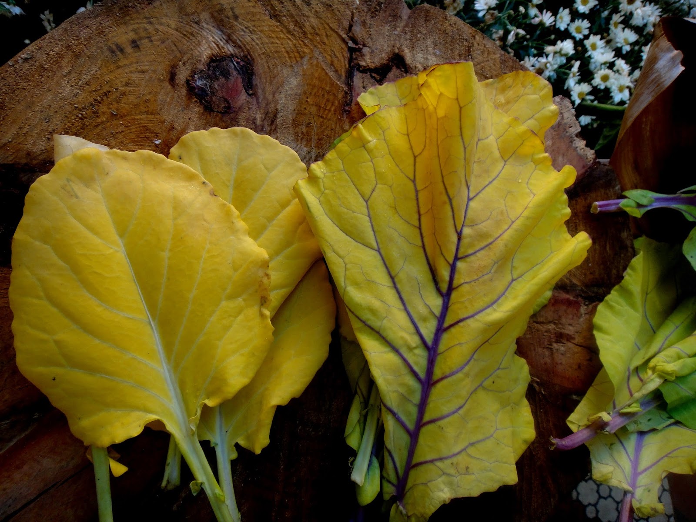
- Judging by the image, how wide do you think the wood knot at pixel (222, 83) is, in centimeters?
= 4.3
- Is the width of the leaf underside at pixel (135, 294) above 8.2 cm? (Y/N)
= Y
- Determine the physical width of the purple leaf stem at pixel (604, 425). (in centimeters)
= 1.0
